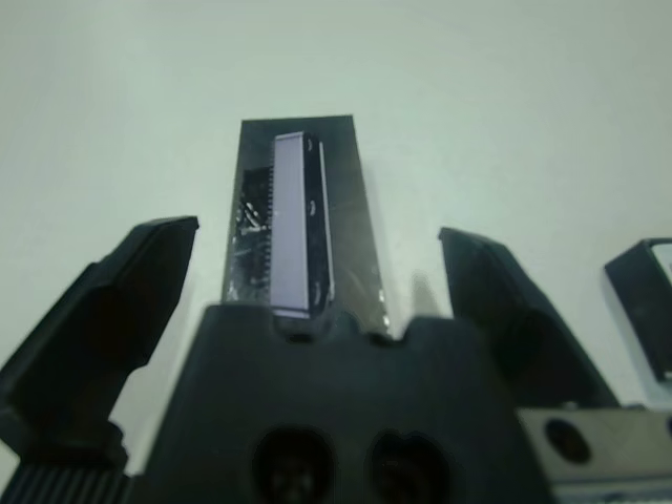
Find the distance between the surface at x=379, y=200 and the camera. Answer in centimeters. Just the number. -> 15.0
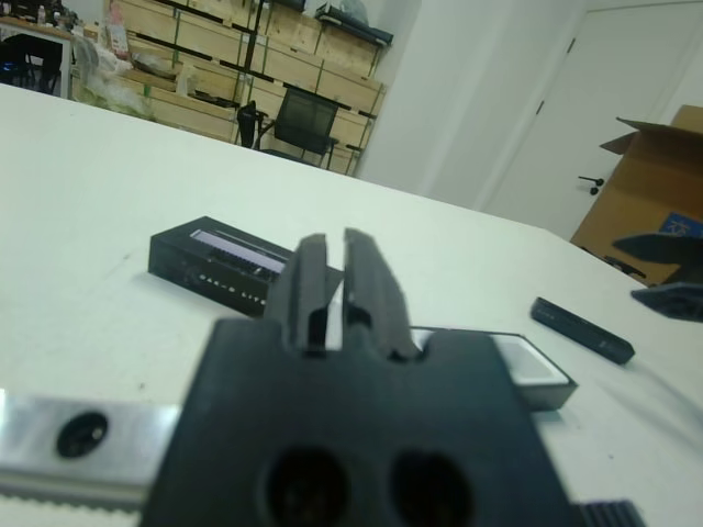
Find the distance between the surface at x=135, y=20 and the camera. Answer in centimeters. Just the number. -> 246.2
